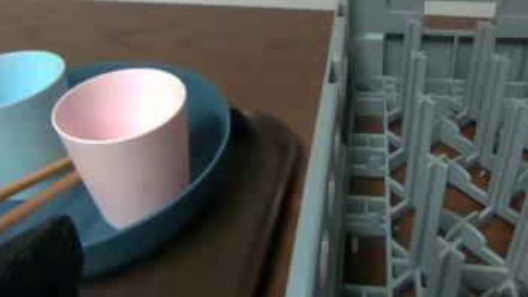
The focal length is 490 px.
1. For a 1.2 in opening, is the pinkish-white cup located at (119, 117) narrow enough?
No.
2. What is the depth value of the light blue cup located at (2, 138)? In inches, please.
About 11.4 in.
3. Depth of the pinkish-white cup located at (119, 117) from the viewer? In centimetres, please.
About 31.5 cm.
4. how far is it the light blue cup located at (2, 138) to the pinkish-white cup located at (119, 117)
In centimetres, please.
About 6.7 cm.
